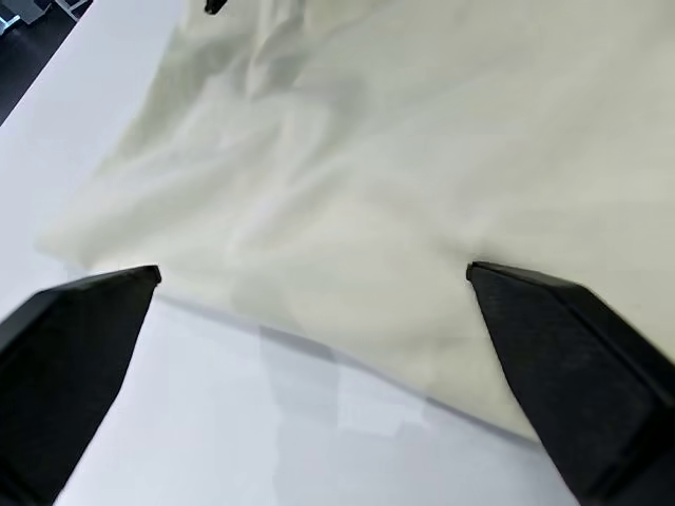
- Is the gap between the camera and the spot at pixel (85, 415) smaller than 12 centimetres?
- Yes
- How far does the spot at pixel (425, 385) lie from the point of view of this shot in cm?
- Around 10.5 centimetres.
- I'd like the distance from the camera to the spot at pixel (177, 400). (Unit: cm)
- It's roughly 14.4 centimetres from the lens.
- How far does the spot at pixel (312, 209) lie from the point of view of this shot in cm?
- 14.2 centimetres.
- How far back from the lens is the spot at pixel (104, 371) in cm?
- It's roughly 7.5 centimetres from the lens.
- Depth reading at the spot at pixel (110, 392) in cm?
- Maybe 7.7 centimetres.
